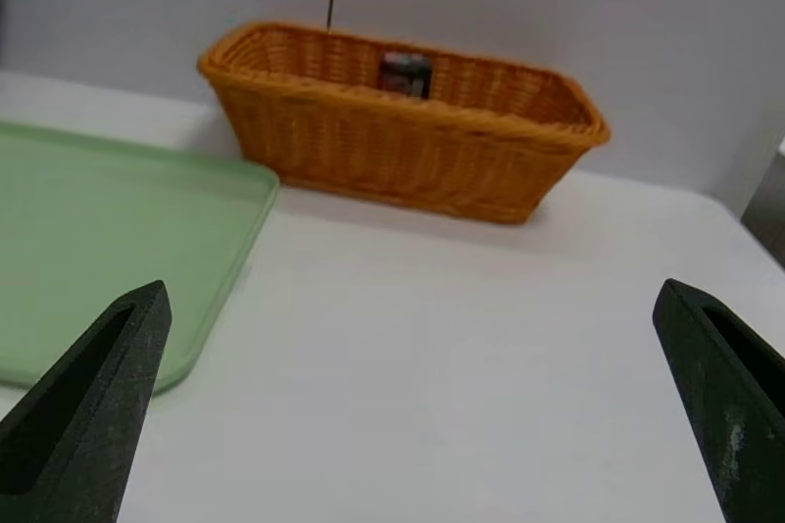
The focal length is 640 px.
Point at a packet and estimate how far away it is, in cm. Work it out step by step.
Location: (405, 74)
Edge pixels: (380, 70), (431, 78)
Apparent span = √((431 - 380)² + (78 - 70)²) = 52 px
Physical span ≈ 4.0 cm
Depth = focal length · physical span / apparent span = 640 · 4.0 / 52 = 49.2 cm
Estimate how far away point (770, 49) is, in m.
0.549
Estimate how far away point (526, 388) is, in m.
0.329
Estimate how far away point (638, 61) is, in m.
0.565
